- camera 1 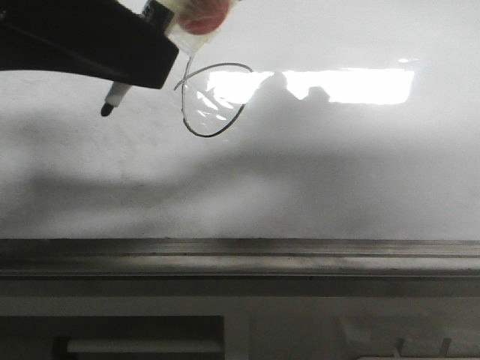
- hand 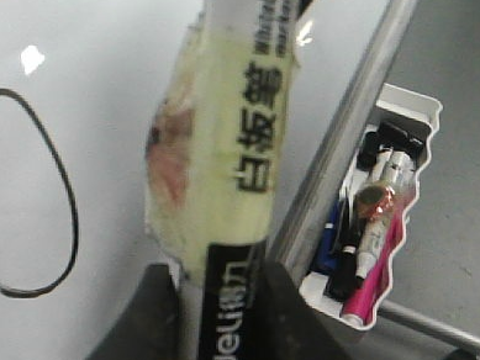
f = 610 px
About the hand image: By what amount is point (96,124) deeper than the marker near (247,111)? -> Depth-wise, point (96,124) exceeds the marker near (247,111) by 13 cm.
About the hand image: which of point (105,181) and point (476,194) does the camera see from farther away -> Checking point (105,181) against point (476,194), the farther from the camera turns out to be point (476,194).
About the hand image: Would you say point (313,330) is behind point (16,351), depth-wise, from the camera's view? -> nope
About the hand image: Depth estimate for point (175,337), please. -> The camera depth at point (175,337) is 9 cm.
